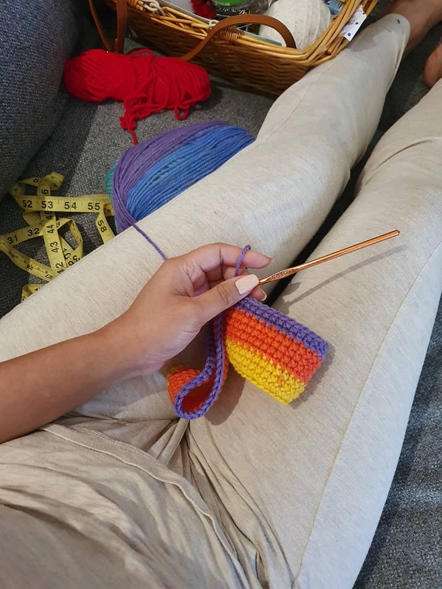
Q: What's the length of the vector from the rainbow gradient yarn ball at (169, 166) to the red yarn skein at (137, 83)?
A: 161 mm
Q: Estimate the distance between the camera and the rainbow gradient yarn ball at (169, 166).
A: 589 mm
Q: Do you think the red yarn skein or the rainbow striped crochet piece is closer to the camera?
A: the rainbow striped crochet piece
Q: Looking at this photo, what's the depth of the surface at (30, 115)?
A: 618 mm
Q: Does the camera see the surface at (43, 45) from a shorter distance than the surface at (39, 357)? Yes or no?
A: no
